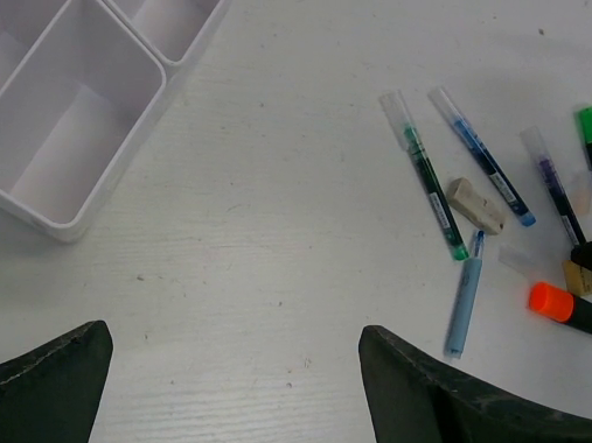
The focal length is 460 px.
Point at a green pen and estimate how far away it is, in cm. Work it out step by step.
Location: (394, 104)
Edge pixels: (388, 92), (460, 260)
Apparent size = sqrt((460 - 388)^2 + (260 - 92)^2) = 183 px
Real size: about 14.3 cm
Depth = focal length * real size / apparent size = 460 * 14.3 / 183 = 35.9 cm
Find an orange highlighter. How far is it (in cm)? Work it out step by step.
Location: (550, 301)
Edge pixels: (570, 326), (582, 299)
Apparent size = sqrt((582 - 570)^2 + (326 - 299)^2) = 30 px
Real size: about 2.5 cm
Depth = focal length * real size / apparent size = 460 * 2.5 / 30 = 38.3 cm
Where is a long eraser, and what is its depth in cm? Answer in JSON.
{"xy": [480, 209], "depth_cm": 36.3}
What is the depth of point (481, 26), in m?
0.39
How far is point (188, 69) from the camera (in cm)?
29.7
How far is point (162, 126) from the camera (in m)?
0.29
